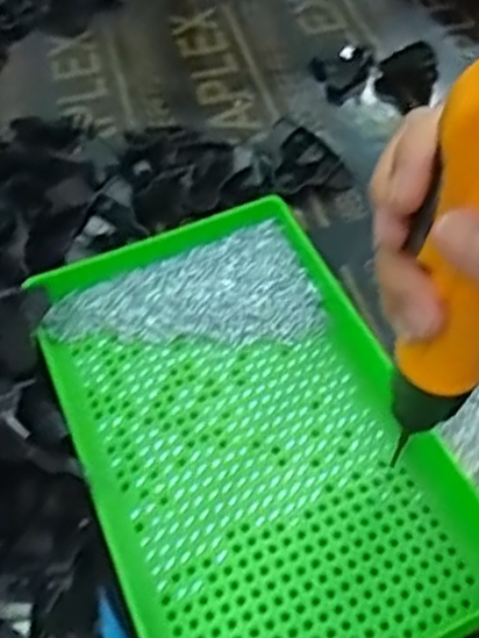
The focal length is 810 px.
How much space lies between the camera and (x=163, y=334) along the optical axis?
1.422ft

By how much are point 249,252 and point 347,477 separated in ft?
0.451

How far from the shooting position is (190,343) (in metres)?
0.429

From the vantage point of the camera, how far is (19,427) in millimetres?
366

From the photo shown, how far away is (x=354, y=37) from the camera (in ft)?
1.985

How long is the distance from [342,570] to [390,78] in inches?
14.03

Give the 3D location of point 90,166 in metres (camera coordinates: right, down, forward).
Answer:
(-0.091, -0.094, 0.503)

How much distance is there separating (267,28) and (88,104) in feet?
0.513

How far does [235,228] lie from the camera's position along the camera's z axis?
17.98 inches

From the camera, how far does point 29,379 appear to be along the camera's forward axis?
1.276ft

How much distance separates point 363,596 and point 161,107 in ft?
1.170

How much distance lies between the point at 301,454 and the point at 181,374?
2.98 inches

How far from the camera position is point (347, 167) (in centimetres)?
50.4

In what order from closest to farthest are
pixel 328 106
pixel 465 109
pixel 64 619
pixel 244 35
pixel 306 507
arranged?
1. pixel 465 109
2. pixel 64 619
3. pixel 306 507
4. pixel 328 106
5. pixel 244 35

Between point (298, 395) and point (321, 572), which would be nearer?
point (321, 572)

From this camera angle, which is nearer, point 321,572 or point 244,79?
point 321,572

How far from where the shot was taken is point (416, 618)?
344 mm

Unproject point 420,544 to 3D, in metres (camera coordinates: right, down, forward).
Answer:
(0.080, 0.098, 0.361)

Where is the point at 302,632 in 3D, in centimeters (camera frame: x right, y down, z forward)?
(2.7, 12.8, 34.4)

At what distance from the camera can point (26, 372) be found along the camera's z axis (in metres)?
0.389

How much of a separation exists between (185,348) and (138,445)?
0.057 m

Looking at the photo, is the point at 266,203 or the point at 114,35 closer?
the point at 266,203

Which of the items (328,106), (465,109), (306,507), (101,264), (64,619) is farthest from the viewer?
(328,106)
